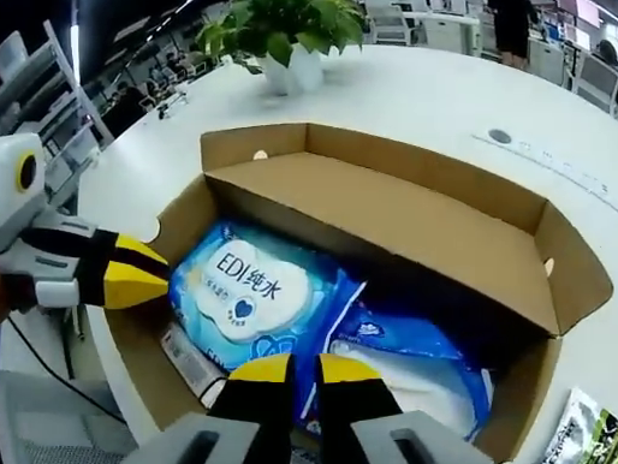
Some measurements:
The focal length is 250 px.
Along the camera's viewing axis, the spot at column 368, row 337 is 13 centimeters out.
Comparing how far the spot at column 326, row 256 and the spot at column 168, row 111 are from the camera, the farther is the spot at column 168, row 111.
distance from the spot at column 393, row 237 to the spot at column 168, row 111 is roughly 108 centimeters
The spot at column 293, row 310 is at a depth of 16 centimeters.
Of the two, the spot at column 207, row 310 and the spot at column 142, row 380, the farther is the spot at column 207, row 310.
The distance of the spot at column 293, row 310 from the spot at column 142, row 380 is about 11 centimeters.
The camera sees the spot at column 393, row 237 at a depth of 13 centimeters.
